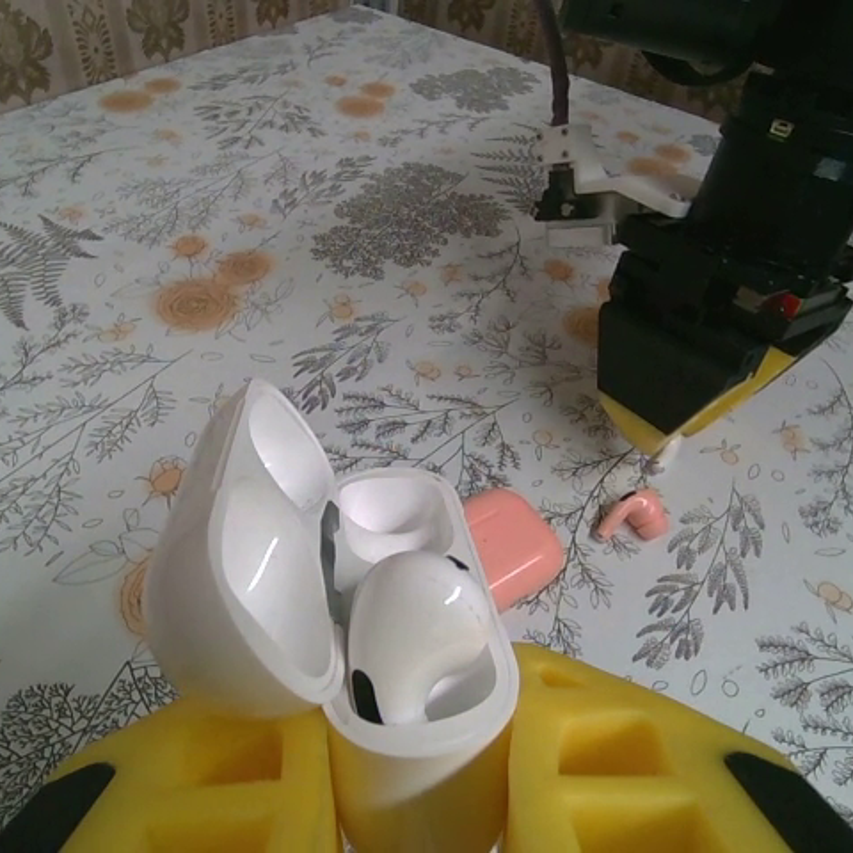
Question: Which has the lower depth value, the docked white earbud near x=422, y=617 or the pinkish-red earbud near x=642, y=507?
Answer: The docked white earbud.

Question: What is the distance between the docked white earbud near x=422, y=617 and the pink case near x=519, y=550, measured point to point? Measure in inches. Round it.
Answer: ~8in.

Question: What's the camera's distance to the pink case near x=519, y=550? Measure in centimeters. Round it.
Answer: ~26cm.

